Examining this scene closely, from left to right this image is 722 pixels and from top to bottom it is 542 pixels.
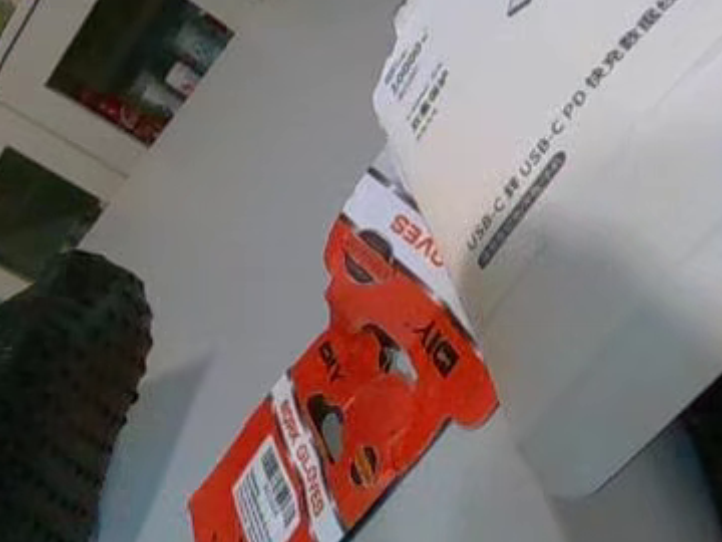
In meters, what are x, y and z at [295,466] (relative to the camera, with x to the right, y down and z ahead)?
(-0.016, 0.046, 0.194)

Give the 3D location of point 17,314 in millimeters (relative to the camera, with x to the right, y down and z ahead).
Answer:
(-34, 4, 79)

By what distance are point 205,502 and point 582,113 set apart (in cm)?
16.4

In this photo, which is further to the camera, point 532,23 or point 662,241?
point 532,23

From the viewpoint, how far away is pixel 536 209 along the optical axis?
10.9cm

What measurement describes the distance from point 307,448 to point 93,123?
106.3 centimetres

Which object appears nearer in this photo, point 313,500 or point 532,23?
point 532,23

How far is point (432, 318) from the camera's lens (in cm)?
17.5

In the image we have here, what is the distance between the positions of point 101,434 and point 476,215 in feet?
0.202

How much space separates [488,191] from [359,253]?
90 mm

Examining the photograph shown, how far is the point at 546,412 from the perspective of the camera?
0.096 meters

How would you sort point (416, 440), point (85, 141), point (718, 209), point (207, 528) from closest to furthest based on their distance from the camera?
point (718, 209) < point (416, 440) < point (207, 528) < point (85, 141)

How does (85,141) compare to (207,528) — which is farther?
(85,141)

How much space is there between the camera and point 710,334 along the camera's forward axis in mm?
76

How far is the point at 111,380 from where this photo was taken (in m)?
0.086

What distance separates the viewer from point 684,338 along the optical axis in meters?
0.079

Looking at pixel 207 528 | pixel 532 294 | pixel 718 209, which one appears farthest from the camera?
pixel 207 528

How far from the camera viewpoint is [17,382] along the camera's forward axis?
0.071 metres

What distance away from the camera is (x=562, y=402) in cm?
9.3

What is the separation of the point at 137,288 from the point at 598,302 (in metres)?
0.054

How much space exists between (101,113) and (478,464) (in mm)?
1123

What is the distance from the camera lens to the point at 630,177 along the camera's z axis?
9.1 centimetres

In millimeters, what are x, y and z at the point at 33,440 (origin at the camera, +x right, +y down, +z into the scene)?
(-29, 15, 71)
